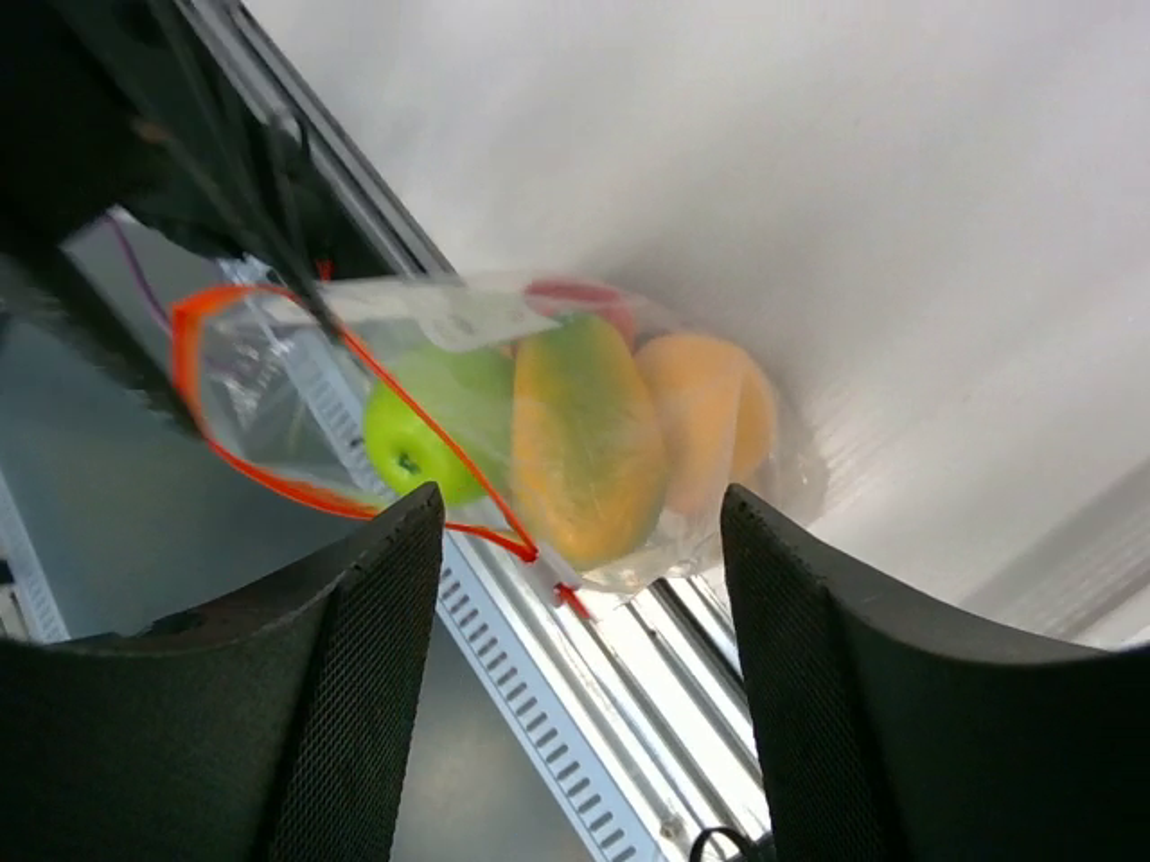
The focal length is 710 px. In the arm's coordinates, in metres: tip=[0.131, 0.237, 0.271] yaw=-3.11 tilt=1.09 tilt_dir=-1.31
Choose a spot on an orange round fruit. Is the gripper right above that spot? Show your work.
Orange round fruit: pixel (710, 413)
Where the gripper would land: (775, 531)
Offset right in the image ≈ -0.018 m
Offset up in the image ≈ 0.057 m
Image right, in the arm's axes = (cos(yaw), sin(yaw)) = (cos(-3.11), sin(-3.11)) = (-1.000, -0.032)
Image up, in the arm's axes = (-sin(yaw), cos(yaw)) = (0.032, -1.000)
Move = offset right · image right + offset up · image up = -0.018 · (-1.000, -0.032) + 0.057 · (0.032, -1.000) = (0.020, -0.056) m
Goal = tip + move = (0.131, 0.237) + (0.020, -0.056) = (0.151, 0.181) m
Length of the move = √(0.020² + (-0.056)²) = 0.059 m
Lined up (within 0.02 m)? 0.059 ≥ 0.02, so no
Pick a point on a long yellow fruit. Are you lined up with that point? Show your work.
Long yellow fruit: pixel (584, 440)
Where the gripper would land: (775, 531)
Offset right in the image ≈ -0.059 m
Offset up in the image ≈ 0.038 m
Image right, in the arm's axes = (cos(yaw), sin(yaw)) = (cos(-3.11), sin(-3.11)) = (-1.000, -0.032)
Image up, in the arm's axes = (-sin(yaw), cos(yaw)) = (0.032, -1.000)
Move = offset right · image right + offset up · image up = -0.059 · (-1.000, -0.032) + 0.038 · (0.032, -1.000) = (0.060, -0.036) m
Goal = tip + move = (0.131, 0.237) + (0.060, -0.036) = (0.191, 0.201) m
Length of the move = √(0.060² + (-0.036)²) = 0.070 m
Lined up (within 0.02 m)? 0.070 ≥ 0.02, so no
